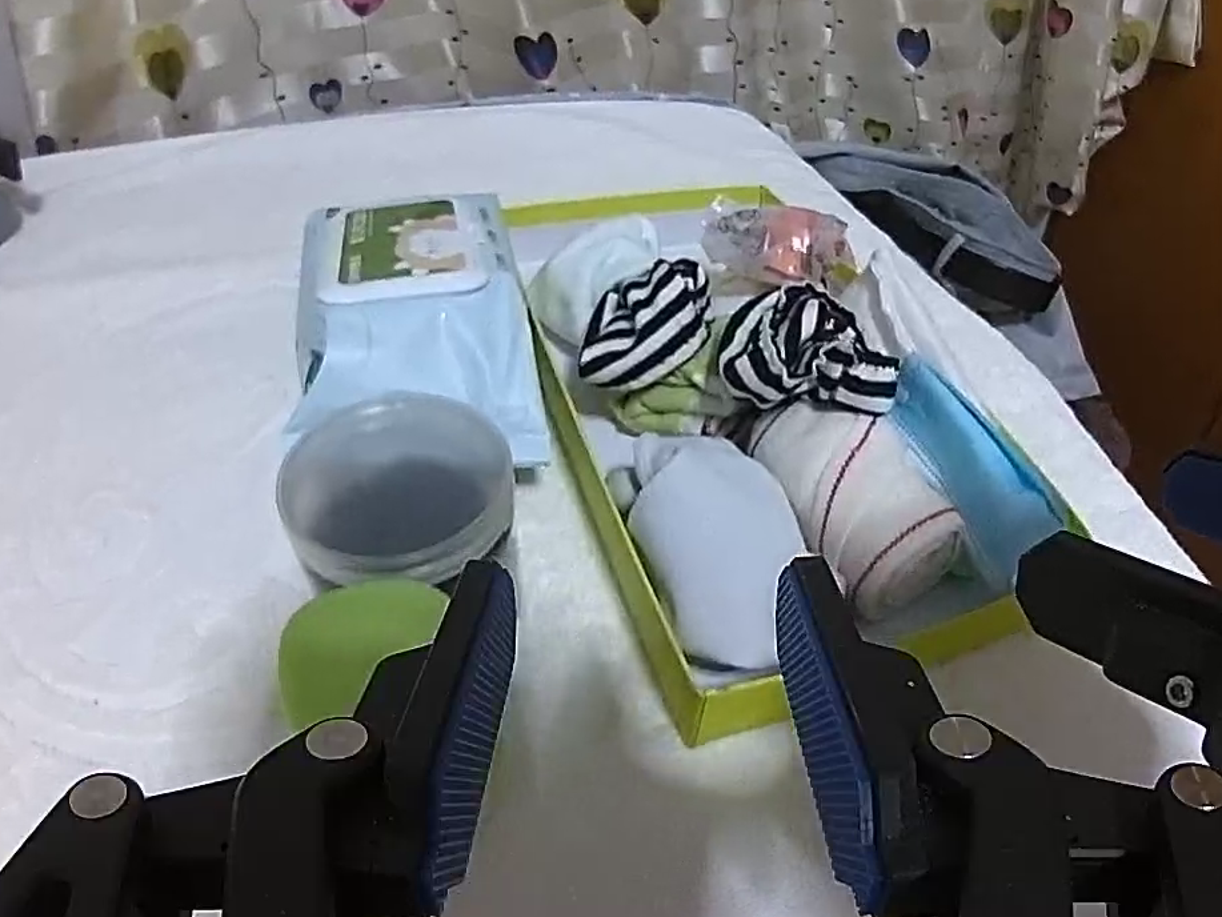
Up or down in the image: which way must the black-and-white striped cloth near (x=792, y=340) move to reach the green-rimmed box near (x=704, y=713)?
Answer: down
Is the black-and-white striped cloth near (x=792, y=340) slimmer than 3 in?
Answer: yes
